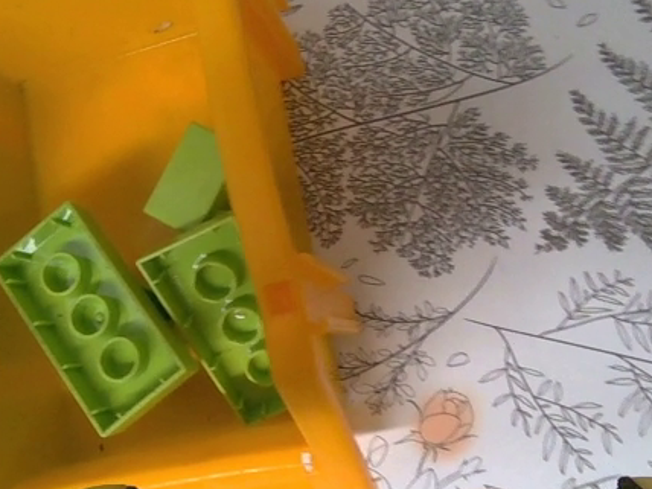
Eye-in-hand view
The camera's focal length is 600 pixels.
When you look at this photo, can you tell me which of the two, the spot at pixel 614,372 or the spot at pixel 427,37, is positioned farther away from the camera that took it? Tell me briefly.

Farther: the spot at pixel 427,37

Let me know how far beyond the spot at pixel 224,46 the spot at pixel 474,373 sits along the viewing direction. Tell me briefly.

0.050 metres farther.

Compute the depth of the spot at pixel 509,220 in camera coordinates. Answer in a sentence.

It's about 0.193 metres away.

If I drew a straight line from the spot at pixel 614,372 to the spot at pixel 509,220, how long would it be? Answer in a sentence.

It comes to 0.059 metres.

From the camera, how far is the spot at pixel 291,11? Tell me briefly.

0.223 metres, roughly.

